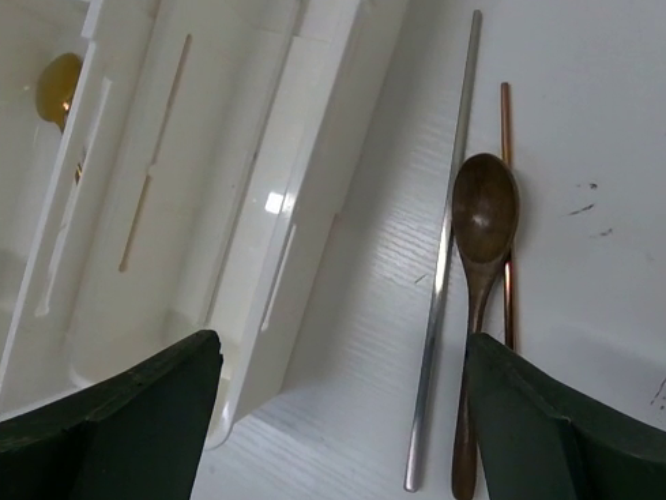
If I wanted my jaws lined up with the silver chopstick at pixel (439, 289), how far would I slide sideways? (Unit: inches) Right 1.7 in.
Is the silver chopstick at pixel (439, 289) beyond where the jaws end up after a 6 in advance along their pointing direction? No.
Give the straight-line distance between the brown spoon at pixel (484, 190) and the tool tip. (Unit: inches) 4.7 in.
